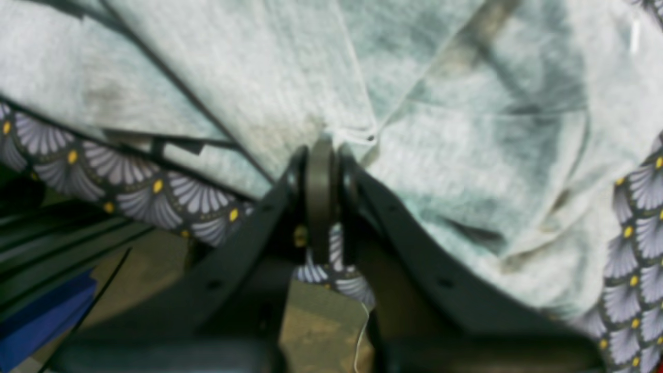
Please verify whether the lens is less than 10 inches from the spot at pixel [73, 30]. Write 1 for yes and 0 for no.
1

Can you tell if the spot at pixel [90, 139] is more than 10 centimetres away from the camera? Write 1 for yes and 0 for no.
1

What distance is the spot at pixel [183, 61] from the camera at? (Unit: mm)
120 millimetres.

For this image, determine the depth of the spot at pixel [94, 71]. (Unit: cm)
12.2 centimetres.

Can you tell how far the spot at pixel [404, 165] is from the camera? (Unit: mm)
135 millimetres.

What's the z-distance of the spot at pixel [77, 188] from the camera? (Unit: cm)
13.5 centimetres.

